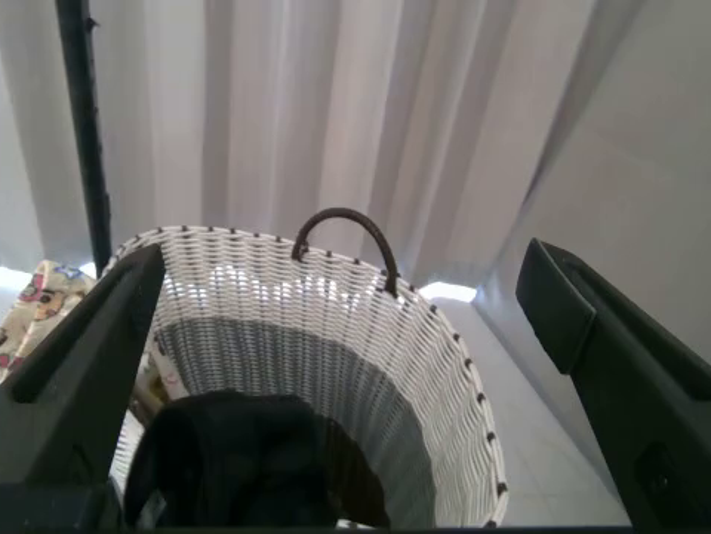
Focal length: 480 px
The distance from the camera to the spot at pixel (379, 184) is 121.4 cm.
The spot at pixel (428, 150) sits 119.2 cm from the camera.
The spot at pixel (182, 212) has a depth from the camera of 116.5 cm.
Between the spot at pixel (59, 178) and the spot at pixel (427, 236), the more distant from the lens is the spot at pixel (427, 236).
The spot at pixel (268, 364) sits 73.9 cm from the camera.
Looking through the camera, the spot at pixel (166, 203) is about 114.9 cm away.
